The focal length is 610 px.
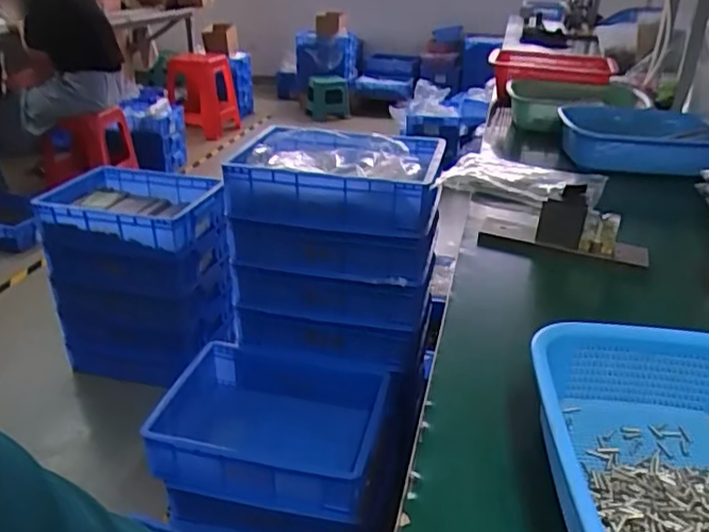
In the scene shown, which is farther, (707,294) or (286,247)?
(286,247)

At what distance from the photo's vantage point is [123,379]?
5.782 ft

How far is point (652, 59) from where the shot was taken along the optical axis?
5.096 ft

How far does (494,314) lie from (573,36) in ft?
7.675

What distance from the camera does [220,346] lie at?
51.37 inches

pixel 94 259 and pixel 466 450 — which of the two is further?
pixel 94 259

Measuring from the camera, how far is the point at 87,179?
1.693 metres

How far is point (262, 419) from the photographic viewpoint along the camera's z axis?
4.353 feet

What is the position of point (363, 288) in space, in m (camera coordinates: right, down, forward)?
(0.017, 0.046, 1.219)

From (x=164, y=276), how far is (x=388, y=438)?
26.73 inches

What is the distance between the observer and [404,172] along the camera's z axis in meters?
1.227

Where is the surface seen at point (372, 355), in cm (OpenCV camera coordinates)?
(3.8, 18.9, 127.8)

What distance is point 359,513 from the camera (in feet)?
3.498

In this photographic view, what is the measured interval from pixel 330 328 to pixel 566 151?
59.5cm

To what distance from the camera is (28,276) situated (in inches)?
89.91

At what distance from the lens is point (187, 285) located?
1.550m

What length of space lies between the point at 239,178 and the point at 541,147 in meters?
0.625

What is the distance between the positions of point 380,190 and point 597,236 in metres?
0.456

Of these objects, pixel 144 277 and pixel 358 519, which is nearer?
pixel 358 519

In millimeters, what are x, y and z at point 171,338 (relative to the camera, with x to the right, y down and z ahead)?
(-470, 187, 1562)

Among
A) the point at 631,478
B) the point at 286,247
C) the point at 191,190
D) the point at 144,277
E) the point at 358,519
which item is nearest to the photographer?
the point at 631,478

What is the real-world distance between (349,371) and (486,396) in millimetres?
772

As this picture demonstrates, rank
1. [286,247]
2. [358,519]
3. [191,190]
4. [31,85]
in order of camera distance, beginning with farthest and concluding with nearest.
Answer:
[31,85], [191,190], [286,247], [358,519]
